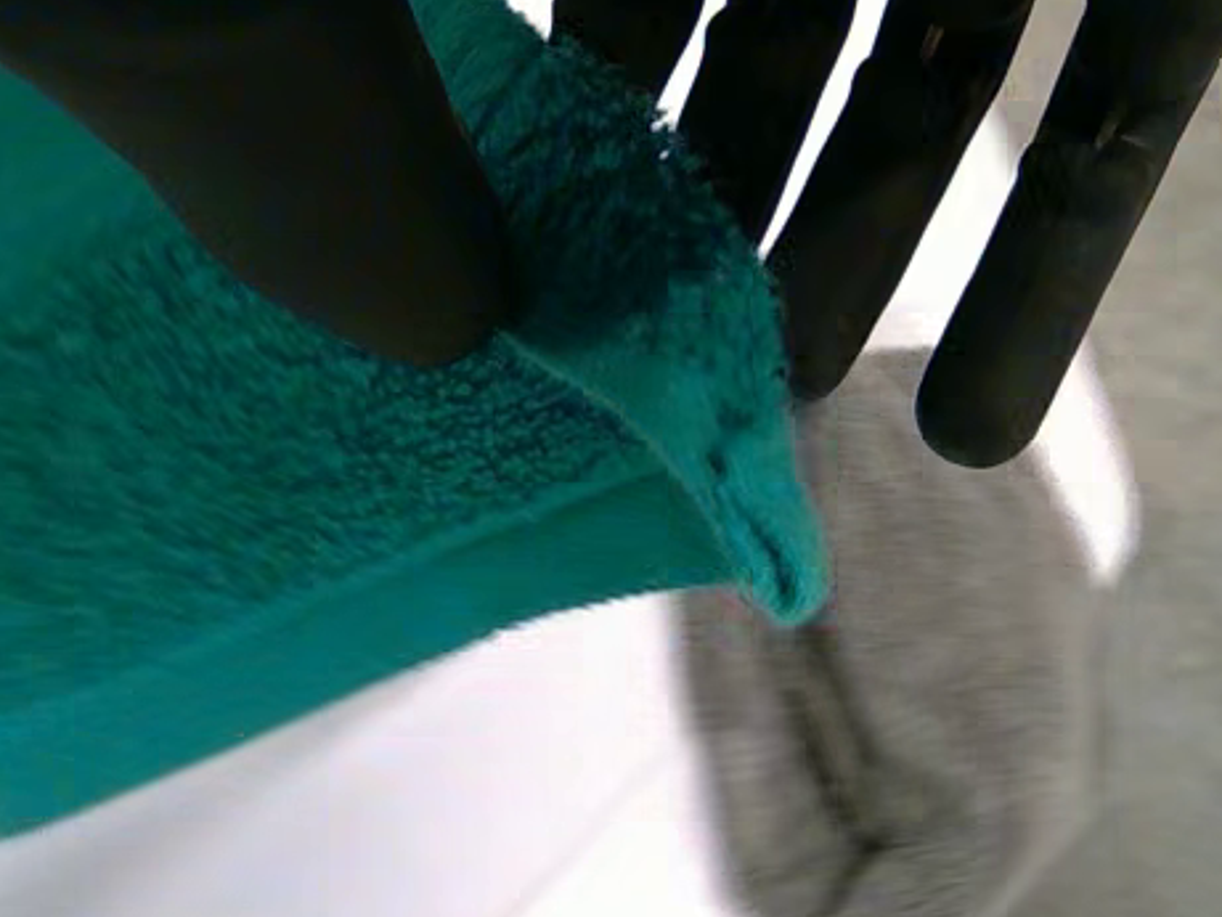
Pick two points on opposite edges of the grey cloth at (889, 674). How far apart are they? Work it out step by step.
Physical size ≈ 14.9 cm
Edges: (718, 835), (1059, 517)
Apparent size = √((1059 − 718)² + (835 − 517)²) = 466 px
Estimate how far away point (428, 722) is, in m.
0.260
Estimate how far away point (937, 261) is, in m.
0.518
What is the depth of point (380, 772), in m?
0.248
